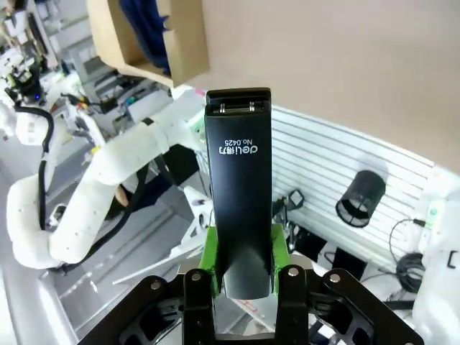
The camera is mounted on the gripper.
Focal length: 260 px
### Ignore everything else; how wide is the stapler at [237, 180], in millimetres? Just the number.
26

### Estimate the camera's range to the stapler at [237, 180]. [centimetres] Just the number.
11.3

